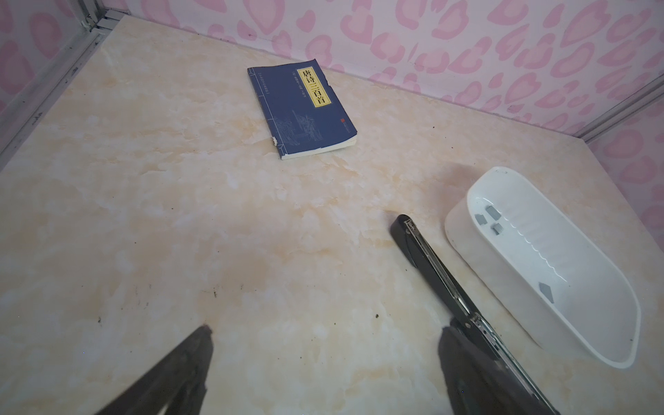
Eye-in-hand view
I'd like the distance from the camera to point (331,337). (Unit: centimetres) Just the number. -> 25.2
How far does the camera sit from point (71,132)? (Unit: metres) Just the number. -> 0.281
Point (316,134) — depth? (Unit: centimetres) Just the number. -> 36.9
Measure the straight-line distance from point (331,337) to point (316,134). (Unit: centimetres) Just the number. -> 26.8
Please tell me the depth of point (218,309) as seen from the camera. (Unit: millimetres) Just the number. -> 236
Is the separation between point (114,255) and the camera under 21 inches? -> Yes
